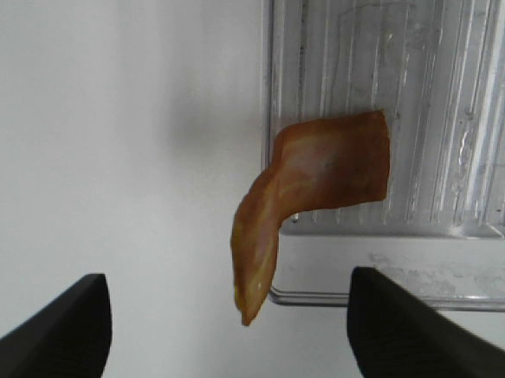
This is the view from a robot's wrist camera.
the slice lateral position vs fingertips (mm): 49 to the right
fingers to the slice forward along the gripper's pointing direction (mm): 86
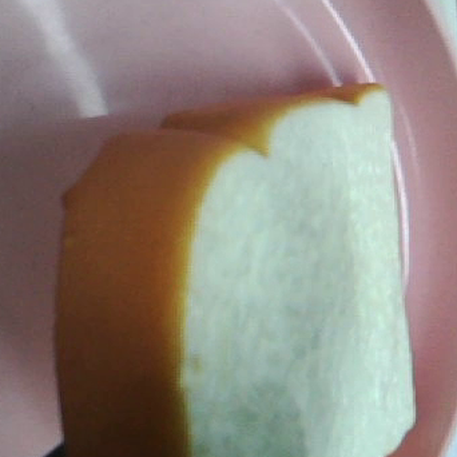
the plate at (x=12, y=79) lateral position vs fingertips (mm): 62 to the left
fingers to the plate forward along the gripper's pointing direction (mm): 45
